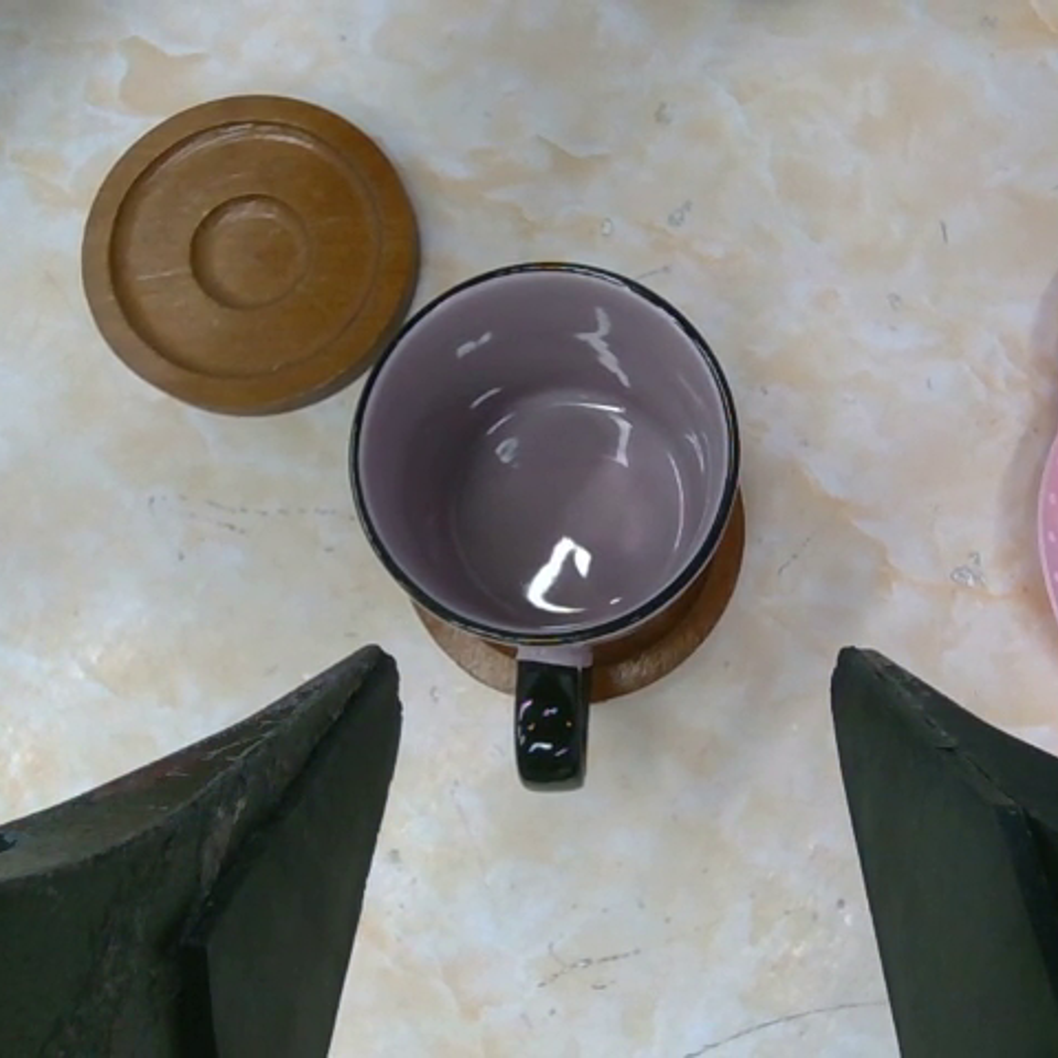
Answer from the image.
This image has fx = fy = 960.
Where along the depth axis is the round brown coaster seen at (252, 225), counting from the camera? A rough figure will do.
Answer: around 317 mm
To pick up the round brown coaster seen at (252, 225), how wide is it across? A rough figure will do.
Answer: around 109 mm
